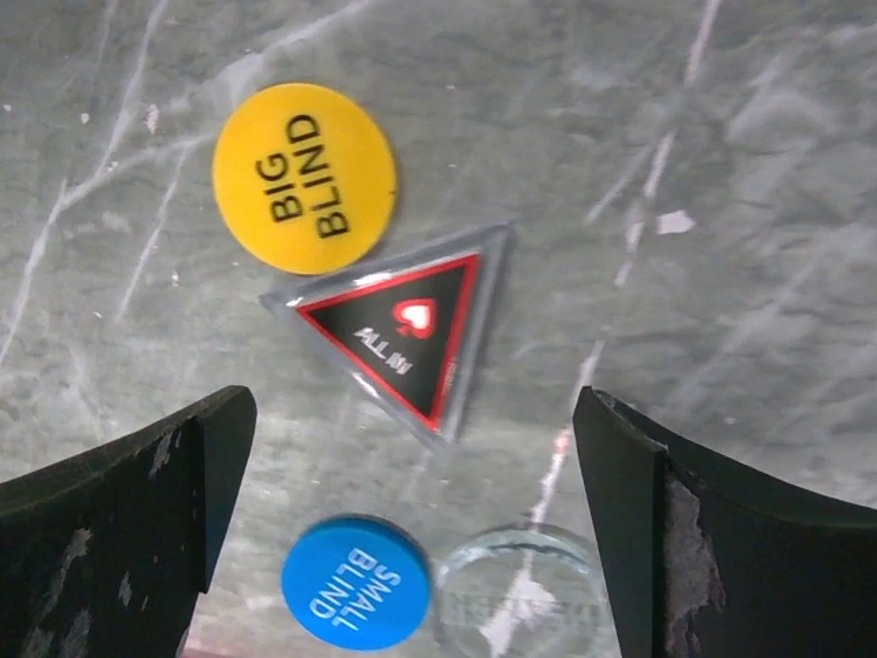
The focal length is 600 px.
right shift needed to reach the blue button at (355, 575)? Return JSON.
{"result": false}
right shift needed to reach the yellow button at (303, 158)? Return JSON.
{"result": false}
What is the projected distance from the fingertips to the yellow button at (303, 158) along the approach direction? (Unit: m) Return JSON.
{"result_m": 0.053}
